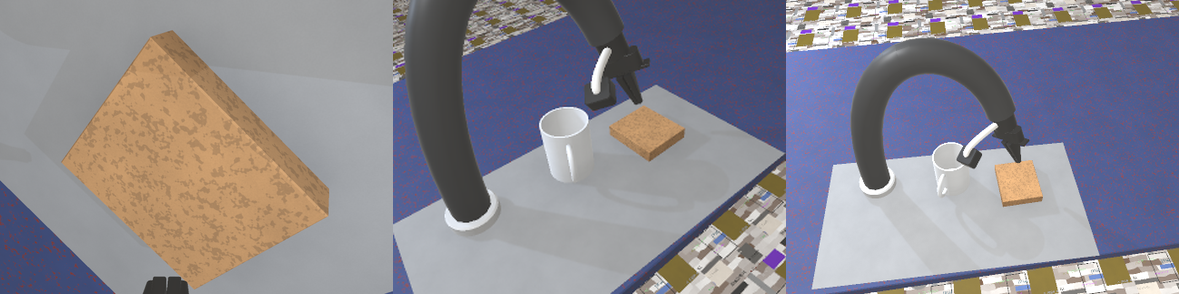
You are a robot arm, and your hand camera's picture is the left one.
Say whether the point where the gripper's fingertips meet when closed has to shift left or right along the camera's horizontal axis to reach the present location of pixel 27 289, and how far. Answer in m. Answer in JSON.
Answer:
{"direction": "left", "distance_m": 0.155}

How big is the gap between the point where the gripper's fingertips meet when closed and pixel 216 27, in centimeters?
11.6

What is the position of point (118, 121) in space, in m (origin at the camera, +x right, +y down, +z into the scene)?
(-0.039, -0.013, 0.167)

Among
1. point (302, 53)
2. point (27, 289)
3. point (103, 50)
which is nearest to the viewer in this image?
point (302, 53)

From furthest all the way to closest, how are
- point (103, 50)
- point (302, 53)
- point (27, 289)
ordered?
point (27, 289) > point (103, 50) > point (302, 53)

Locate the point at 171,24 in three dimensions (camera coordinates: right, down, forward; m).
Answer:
(-0.012, -0.060, 0.161)

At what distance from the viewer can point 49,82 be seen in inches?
8.05

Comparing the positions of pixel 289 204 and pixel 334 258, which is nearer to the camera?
pixel 289 204

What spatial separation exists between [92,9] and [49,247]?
20.5 centimetres

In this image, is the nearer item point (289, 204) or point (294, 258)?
point (289, 204)

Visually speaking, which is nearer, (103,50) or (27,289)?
(103,50)

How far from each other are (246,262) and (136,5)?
0.533 feet

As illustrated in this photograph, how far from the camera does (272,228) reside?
0.16 meters

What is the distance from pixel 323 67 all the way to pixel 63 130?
0.16 m

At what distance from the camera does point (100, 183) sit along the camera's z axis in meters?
0.19

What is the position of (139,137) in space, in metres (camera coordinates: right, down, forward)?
(-0.028, -0.005, 0.166)

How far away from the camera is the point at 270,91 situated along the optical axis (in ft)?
0.52

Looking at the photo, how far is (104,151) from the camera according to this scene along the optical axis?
17.9 centimetres

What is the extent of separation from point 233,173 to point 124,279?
0.16m

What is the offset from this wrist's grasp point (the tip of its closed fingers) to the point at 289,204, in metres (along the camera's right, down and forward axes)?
(0.054, -0.030, 0.016)

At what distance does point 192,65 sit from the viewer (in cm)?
15.2

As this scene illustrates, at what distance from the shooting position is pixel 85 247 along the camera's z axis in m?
0.26

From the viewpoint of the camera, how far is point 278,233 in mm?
161

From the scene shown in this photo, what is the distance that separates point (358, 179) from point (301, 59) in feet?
0.21

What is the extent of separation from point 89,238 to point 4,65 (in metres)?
0.14

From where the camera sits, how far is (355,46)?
137 mm
